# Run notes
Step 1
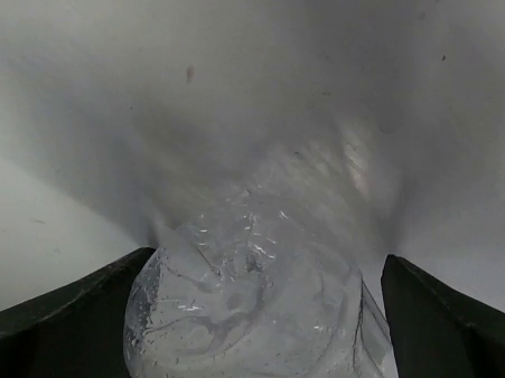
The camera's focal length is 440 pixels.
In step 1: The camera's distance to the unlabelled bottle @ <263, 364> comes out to 157 millimeters.
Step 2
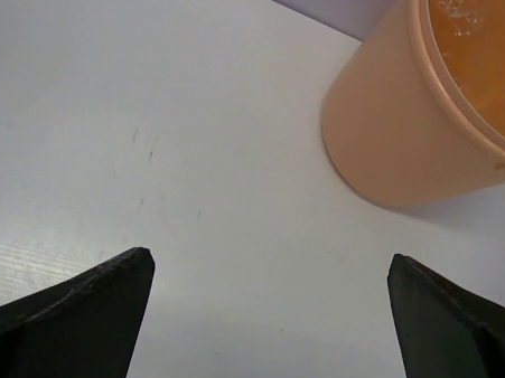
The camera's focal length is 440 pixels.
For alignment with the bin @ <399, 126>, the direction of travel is right.
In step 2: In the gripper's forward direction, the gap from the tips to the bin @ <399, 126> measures 241 millimeters.
